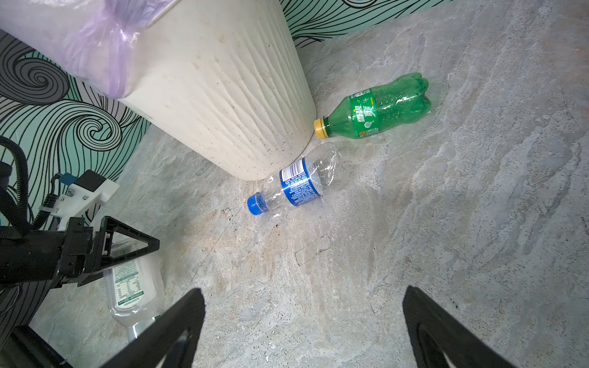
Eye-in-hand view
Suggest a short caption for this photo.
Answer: Plastic bottles lying beside a bin
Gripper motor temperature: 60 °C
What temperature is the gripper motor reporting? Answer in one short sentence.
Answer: The gripper motor is reporting 60 °C.
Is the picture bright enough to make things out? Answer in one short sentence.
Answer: Yes, the scene is evenly lit and easy to make out.
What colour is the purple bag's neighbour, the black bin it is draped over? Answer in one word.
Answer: White
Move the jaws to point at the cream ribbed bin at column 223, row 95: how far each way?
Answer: left 0.086 m / up 0.063 m
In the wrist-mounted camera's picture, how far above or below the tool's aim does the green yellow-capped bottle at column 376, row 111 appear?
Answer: up 0.039 m
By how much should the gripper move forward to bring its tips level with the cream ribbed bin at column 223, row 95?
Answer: 0.185 m
